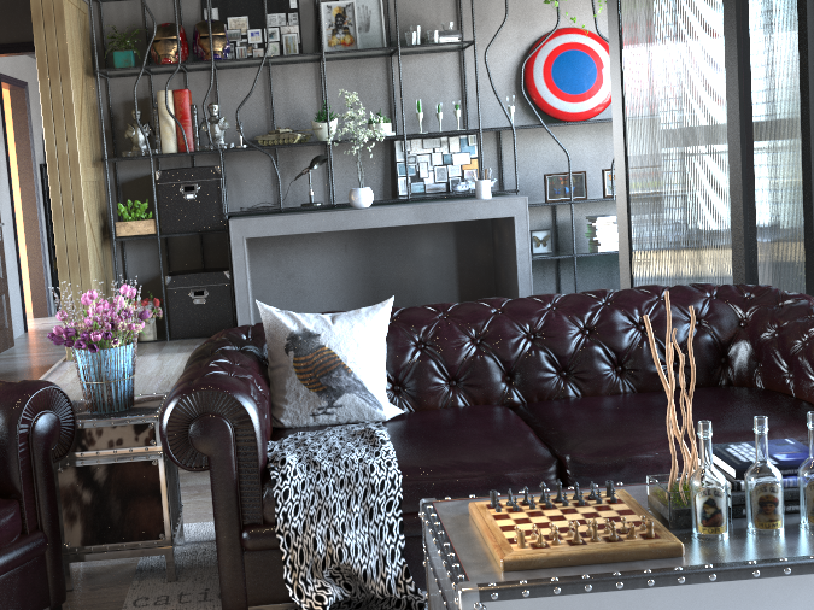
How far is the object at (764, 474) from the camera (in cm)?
258.0
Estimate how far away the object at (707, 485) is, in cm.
257.8
